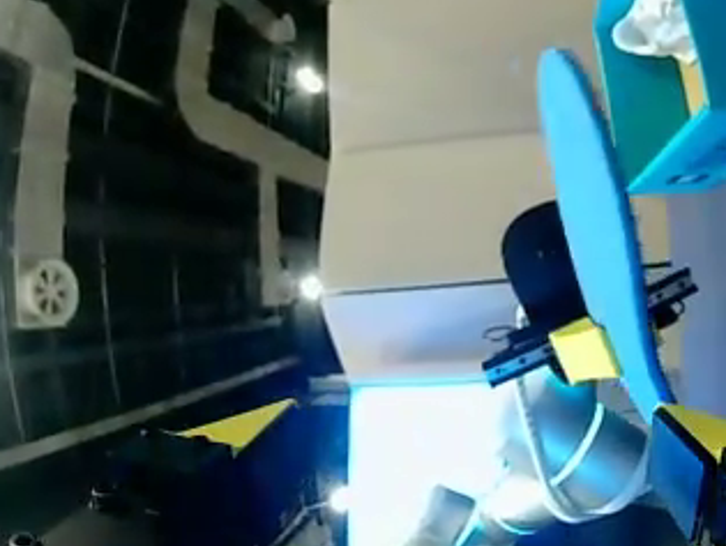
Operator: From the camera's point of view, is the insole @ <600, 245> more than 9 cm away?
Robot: Yep
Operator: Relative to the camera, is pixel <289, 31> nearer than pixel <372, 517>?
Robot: Nope
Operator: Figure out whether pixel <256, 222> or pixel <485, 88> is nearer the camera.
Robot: I'd say pixel <485, 88>.
